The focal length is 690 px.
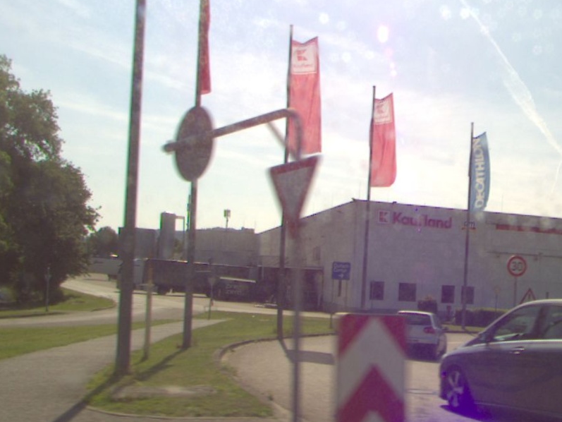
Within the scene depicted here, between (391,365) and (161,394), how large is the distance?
248 inches

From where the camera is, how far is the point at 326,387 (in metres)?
12.2

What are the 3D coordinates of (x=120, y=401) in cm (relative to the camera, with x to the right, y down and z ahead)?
(-194, 228, 899)

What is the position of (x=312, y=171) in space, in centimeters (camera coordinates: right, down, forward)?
(22, -25, 465)

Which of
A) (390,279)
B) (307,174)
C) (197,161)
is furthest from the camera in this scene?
(390,279)

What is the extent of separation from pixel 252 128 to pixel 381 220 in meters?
56.1

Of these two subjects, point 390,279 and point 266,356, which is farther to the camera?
point 390,279

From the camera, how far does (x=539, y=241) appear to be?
62.9m

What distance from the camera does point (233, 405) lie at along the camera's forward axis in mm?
8688

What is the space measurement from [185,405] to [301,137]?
20.1m

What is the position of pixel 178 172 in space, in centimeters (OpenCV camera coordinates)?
(-82, -30, 609)

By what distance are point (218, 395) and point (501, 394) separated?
12.3 feet

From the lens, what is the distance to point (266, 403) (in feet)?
28.6

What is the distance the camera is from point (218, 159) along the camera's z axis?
18.7 ft

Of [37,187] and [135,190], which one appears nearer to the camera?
[135,190]

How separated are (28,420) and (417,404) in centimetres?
515

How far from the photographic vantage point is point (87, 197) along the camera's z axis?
69020 mm

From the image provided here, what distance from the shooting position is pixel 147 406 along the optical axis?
28.9 ft

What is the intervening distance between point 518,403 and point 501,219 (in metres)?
57.6

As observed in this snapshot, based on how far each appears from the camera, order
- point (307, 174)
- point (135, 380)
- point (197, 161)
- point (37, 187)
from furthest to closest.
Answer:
point (37, 187)
point (135, 380)
point (197, 161)
point (307, 174)

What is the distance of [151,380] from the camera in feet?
37.4

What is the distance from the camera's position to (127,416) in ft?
27.5

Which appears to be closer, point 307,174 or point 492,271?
point 307,174
